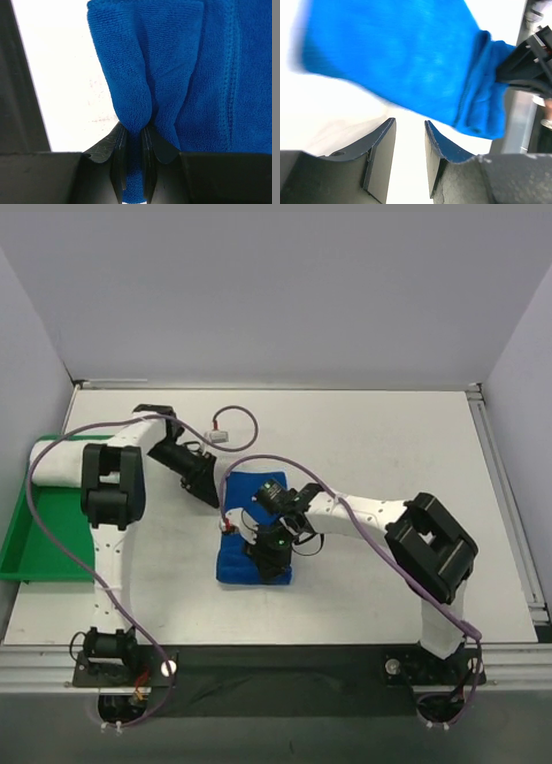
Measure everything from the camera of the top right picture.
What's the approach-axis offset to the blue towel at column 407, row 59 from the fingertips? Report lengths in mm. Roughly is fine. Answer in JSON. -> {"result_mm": 56}
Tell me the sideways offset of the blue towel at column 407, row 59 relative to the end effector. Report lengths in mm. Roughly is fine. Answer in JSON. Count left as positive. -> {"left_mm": 4}
